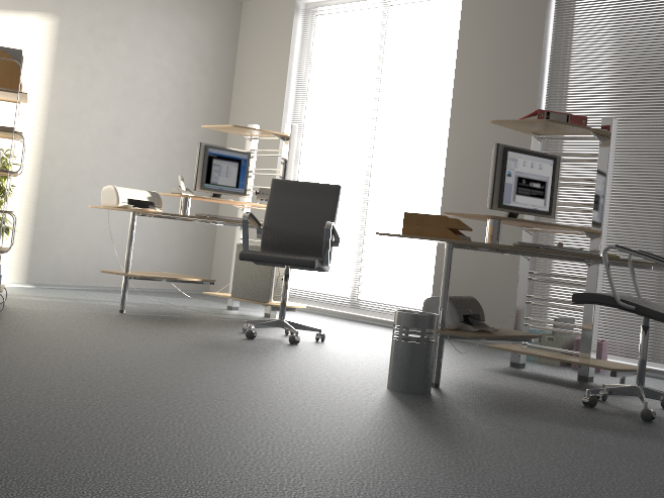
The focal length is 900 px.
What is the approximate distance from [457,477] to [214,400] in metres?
1.17

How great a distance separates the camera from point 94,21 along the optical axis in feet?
26.0

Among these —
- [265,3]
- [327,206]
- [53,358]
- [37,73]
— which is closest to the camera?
[53,358]

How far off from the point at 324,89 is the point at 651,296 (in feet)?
12.4

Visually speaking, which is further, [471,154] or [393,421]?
[471,154]

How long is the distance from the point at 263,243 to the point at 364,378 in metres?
1.82

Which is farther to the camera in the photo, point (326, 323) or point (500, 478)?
point (326, 323)

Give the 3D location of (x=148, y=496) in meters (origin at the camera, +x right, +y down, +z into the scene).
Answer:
(-0.44, 0.60, 2.22)

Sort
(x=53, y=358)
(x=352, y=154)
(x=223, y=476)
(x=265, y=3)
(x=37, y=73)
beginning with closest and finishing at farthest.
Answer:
1. (x=223, y=476)
2. (x=53, y=358)
3. (x=37, y=73)
4. (x=352, y=154)
5. (x=265, y=3)

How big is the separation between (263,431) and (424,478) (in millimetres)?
646

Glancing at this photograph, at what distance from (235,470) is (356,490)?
0.34m

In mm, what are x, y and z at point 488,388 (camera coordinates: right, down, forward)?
(799, 709, 4584)

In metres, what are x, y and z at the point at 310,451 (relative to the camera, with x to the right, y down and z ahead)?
(-0.07, 0.63, 2.85)

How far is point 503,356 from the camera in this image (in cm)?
618

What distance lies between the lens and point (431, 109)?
296 inches

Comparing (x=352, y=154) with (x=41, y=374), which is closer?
(x=41, y=374)

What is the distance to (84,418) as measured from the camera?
9.79ft

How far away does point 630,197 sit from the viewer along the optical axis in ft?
20.0

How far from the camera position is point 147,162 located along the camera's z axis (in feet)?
27.7

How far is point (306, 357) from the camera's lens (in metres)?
5.07

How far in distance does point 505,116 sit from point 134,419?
4500 millimetres

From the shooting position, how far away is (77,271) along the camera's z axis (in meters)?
8.03

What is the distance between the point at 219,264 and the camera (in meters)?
9.02
